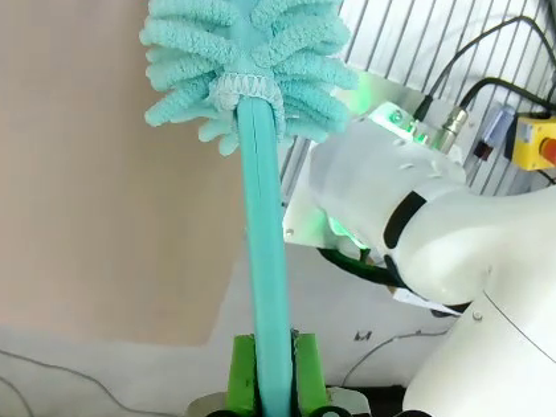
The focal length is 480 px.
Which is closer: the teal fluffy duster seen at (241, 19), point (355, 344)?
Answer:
teal fluffy duster seen at (241, 19)
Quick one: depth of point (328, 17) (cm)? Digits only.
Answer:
13.1
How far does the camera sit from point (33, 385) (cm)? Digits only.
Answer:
149.8
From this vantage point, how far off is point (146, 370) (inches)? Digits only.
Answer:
62.9
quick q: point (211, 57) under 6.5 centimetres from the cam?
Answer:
No.
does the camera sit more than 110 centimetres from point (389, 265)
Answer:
No.
